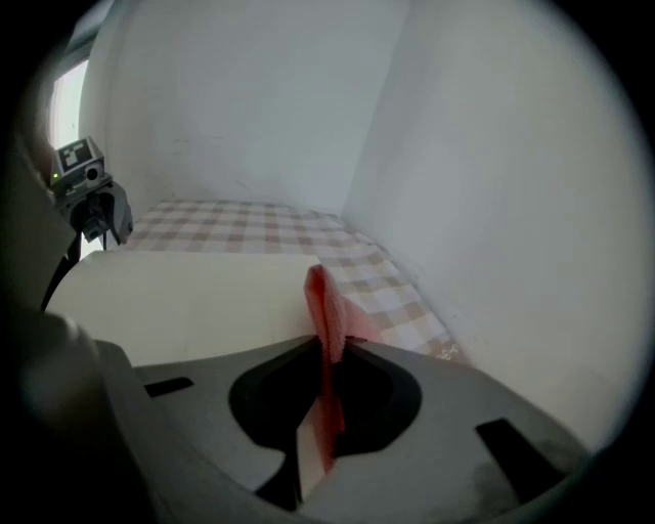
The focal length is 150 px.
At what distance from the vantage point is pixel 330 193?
0.600m

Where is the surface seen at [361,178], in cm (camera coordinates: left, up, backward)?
(-12.0, 29.1, -53.6)

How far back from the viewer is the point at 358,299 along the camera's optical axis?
0.837ft

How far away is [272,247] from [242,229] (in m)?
0.101

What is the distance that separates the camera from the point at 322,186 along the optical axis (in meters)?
0.574

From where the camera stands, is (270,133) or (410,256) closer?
(410,256)

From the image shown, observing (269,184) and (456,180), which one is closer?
(456,180)

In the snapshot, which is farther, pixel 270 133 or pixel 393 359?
pixel 270 133

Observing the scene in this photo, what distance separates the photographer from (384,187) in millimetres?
436

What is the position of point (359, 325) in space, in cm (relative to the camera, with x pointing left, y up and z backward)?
(-2.1, -4.9, -10.1)

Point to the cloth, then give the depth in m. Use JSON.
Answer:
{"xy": [325, 318], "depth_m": 0.100}

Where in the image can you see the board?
[185, 298]

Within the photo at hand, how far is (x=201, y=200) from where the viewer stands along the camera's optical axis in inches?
17.37

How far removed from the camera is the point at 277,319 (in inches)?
4.92

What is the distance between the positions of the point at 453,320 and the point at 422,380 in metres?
0.300

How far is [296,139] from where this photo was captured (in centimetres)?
44.7

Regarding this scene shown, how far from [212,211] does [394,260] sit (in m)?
0.524

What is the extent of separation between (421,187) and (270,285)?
384mm

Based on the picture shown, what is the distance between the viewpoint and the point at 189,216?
0.319m
